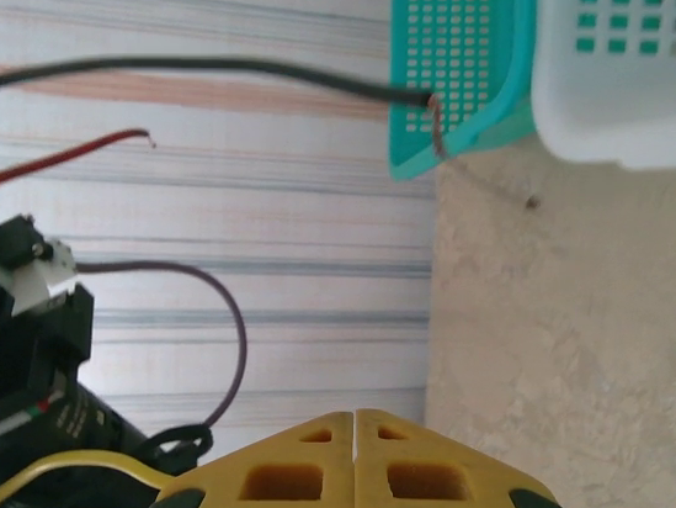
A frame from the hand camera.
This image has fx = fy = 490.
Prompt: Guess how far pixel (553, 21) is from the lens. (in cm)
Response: 21.3 centimetres

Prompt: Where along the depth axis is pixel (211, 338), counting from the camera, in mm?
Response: 671 millimetres

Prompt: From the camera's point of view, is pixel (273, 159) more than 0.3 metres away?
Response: yes

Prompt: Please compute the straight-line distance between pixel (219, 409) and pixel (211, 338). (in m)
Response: 0.099 metres

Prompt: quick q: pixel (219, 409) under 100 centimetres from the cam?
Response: yes

